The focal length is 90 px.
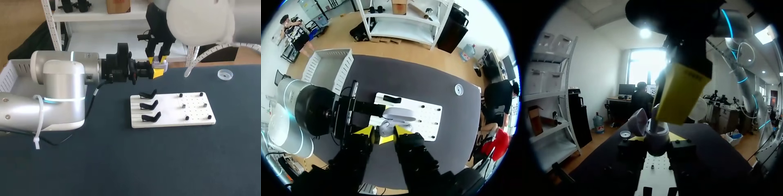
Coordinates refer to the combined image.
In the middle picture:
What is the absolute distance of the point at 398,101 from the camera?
32.3 centimetres

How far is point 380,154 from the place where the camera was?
1.022 feet

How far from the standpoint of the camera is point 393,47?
128.9 centimetres

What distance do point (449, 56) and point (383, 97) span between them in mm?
1683

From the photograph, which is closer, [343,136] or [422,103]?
[343,136]

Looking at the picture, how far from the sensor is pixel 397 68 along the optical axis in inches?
15.20

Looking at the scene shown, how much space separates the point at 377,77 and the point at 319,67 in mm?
426

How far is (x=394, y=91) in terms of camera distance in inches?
14.35

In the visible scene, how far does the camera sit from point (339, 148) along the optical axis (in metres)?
0.312

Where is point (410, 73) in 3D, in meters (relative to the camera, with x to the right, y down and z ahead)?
(0.089, -0.113, 0.381)

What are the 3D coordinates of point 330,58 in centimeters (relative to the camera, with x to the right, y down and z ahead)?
(-38.2, -25.0, 40.8)

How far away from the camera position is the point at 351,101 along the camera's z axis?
0.433 ft

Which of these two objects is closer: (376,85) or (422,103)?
(422,103)

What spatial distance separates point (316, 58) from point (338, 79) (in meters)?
0.338

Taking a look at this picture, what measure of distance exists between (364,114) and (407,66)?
29.6 centimetres

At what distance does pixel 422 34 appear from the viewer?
1.172 metres

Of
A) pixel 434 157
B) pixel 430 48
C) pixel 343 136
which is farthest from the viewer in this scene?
pixel 430 48

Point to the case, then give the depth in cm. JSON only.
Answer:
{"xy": [388, 125], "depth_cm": 12.5}
